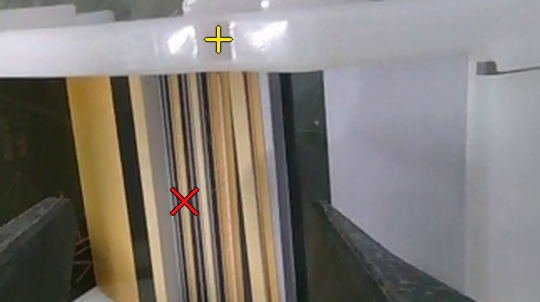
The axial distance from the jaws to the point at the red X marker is 3 centimetres.
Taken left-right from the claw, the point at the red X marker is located 1 centimetre left.
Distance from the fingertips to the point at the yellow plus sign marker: 5 centimetres.
